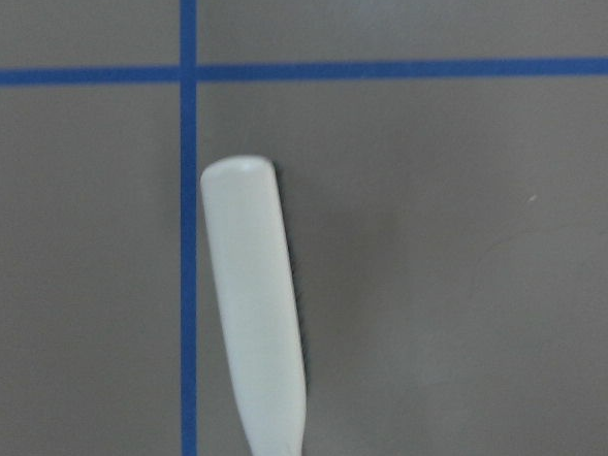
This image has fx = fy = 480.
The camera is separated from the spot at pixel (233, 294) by 0.27 m.
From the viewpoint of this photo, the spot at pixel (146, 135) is 0.29 m away.
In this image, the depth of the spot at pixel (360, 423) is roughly 0.30 m.
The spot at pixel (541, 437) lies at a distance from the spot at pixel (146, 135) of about 0.30 m.
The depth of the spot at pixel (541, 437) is 0.29 m.
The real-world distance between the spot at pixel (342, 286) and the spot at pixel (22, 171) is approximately 0.21 m.
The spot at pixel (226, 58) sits 0.29 m from the camera.
